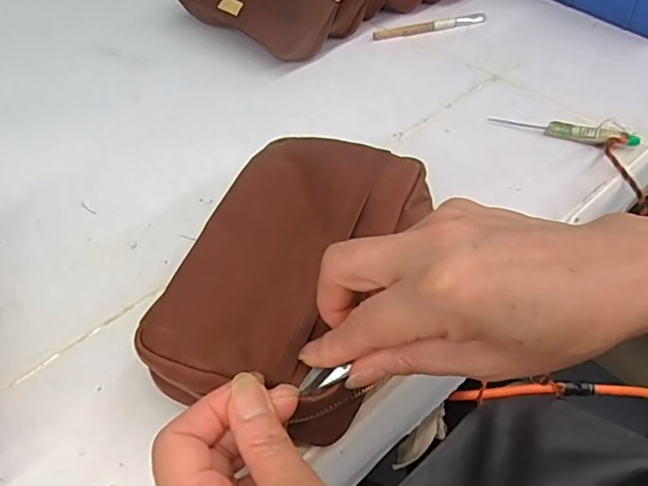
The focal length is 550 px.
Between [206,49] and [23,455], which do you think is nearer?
[23,455]

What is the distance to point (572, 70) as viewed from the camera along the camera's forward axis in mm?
531

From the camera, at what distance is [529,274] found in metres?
0.202

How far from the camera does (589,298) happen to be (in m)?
0.202

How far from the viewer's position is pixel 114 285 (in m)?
0.382

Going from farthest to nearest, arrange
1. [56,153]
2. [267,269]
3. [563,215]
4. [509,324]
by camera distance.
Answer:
[56,153] > [563,215] > [267,269] > [509,324]

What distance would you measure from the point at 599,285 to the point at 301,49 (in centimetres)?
43.0

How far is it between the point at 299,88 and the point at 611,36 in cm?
34.1

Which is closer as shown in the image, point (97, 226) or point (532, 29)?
point (97, 226)

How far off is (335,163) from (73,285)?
20.3 centimetres

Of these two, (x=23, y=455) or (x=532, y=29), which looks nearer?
(x=23, y=455)

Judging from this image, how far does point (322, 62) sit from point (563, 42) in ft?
0.813

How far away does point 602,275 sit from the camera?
20.7 cm

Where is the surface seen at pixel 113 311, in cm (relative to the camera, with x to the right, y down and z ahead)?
(-14.1, 4.6, 36.6)

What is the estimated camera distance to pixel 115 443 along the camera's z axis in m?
0.307

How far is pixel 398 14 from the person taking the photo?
2.112ft

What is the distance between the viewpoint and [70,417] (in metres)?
0.319

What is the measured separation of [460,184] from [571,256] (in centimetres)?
23.2

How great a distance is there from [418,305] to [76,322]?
0.256 meters

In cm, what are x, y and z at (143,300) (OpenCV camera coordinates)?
(-12.2, 3.9, 37.1)

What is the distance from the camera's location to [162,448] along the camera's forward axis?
216 mm

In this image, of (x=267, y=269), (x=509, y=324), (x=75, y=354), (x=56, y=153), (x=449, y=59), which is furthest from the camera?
(x=449, y=59)

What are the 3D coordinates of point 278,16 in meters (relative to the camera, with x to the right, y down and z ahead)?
(-0.045, -0.226, 0.545)
